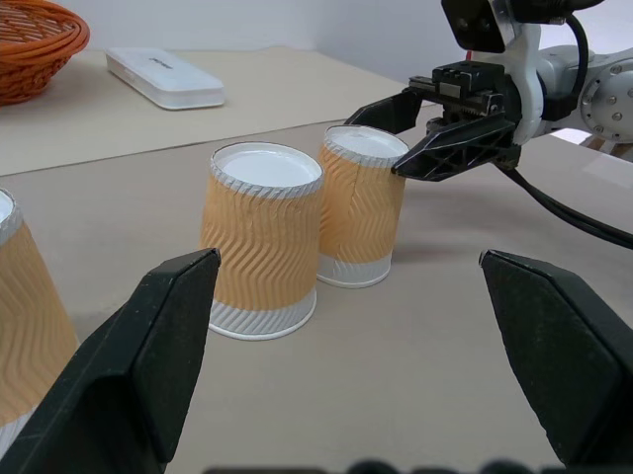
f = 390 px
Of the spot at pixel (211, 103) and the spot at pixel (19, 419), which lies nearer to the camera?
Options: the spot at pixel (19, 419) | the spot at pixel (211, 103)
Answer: the spot at pixel (19, 419)
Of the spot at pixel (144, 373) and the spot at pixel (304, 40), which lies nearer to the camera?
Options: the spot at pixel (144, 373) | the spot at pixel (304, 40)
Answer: the spot at pixel (144, 373)
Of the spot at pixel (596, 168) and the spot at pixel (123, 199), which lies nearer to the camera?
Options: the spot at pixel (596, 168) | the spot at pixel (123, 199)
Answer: the spot at pixel (123, 199)
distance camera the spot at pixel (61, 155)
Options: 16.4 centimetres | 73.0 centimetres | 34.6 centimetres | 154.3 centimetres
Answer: 34.6 centimetres
